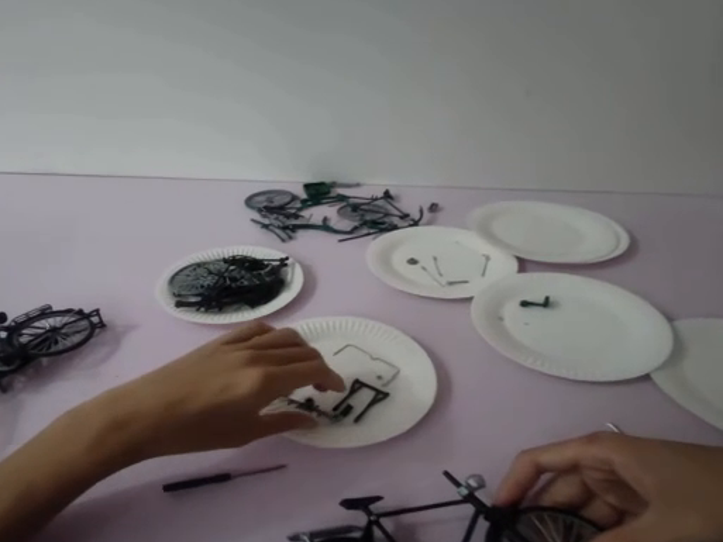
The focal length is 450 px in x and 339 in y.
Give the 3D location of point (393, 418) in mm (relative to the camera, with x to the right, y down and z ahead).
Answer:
(22, 142, 321)

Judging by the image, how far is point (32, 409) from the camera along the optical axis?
1.048 feet

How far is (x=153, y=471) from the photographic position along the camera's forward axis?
0.892ft

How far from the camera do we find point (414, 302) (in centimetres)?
43.7

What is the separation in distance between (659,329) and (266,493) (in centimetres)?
36.6

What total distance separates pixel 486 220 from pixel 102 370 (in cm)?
46.8

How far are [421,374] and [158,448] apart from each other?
20.7 cm

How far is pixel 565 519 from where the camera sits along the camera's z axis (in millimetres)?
257

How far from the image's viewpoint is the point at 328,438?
0.992 ft

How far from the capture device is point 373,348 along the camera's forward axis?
0.380 meters

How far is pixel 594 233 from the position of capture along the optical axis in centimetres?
54.8

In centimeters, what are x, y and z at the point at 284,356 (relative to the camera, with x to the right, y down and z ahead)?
(-4.8, 7.0, 26.7)

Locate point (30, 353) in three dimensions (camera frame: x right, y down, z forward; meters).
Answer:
(-0.285, 0.094, 0.341)

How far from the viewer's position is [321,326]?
0.398m

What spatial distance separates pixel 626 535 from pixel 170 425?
23.8cm

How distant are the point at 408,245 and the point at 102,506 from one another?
417mm

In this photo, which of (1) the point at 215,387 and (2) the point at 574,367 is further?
(2) the point at 574,367

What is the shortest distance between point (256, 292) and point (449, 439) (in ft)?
0.798

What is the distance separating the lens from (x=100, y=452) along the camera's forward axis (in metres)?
0.208
